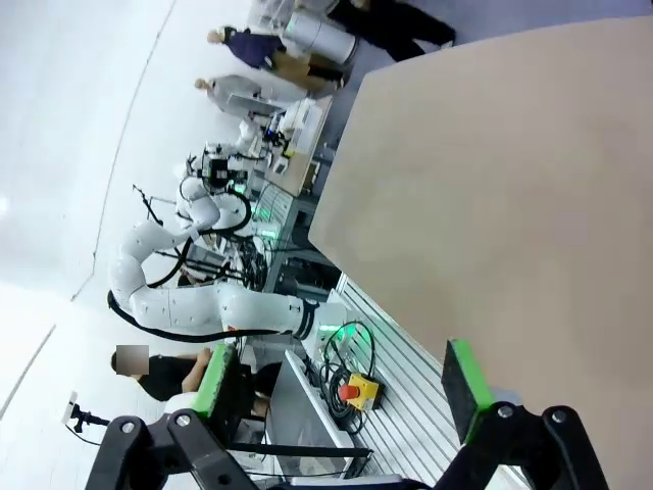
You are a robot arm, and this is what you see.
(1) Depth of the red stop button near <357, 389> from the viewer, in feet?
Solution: 2.9 ft.
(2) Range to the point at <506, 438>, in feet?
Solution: 0.3 ft.
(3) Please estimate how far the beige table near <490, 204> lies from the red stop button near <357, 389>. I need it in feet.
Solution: 1.8 ft.
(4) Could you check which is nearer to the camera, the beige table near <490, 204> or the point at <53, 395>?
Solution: The beige table near <490, 204>.
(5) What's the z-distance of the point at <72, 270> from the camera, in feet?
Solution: 13.5 ft.
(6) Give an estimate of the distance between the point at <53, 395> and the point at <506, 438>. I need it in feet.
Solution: 11.1 ft.
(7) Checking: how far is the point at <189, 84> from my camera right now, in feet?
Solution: 12.8 ft.
